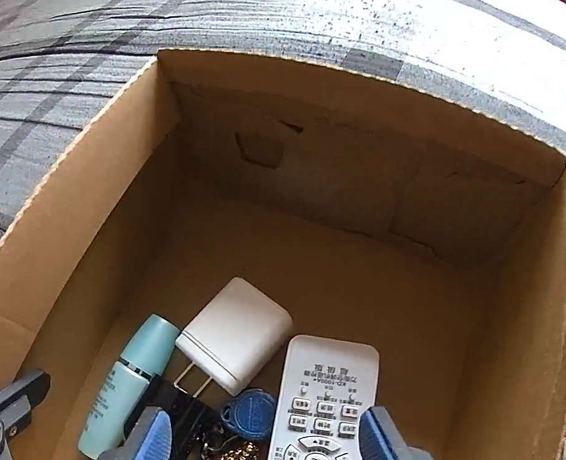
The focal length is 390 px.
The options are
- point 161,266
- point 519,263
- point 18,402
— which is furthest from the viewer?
point 161,266

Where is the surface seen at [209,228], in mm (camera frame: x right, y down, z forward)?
(-48, -1, 253)

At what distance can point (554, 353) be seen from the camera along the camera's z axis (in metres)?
0.109

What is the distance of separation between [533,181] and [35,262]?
230mm

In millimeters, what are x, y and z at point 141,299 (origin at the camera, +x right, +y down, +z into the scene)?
(-88, 41, 226)

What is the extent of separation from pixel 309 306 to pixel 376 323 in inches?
1.60

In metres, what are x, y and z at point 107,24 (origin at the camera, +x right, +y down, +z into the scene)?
(-0.239, -0.310, 0.456)

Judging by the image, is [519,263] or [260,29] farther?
[260,29]

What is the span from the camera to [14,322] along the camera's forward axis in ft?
0.429

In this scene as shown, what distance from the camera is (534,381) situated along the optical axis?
115mm

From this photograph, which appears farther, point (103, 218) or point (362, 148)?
point (362, 148)

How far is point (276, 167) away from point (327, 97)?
6.4cm

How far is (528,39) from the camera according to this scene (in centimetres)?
43.5

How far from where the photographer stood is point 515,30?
0.446 meters

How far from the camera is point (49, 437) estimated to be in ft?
0.549

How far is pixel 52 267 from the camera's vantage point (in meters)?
0.148

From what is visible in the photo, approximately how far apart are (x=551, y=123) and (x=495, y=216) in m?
0.252

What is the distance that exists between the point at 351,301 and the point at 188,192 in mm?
130

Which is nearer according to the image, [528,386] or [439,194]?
[528,386]

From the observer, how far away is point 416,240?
233mm

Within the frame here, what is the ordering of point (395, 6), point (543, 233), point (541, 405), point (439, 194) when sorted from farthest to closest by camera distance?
point (395, 6) → point (439, 194) → point (543, 233) → point (541, 405)

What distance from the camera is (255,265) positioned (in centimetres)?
23.7

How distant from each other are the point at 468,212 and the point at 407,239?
0.049 metres
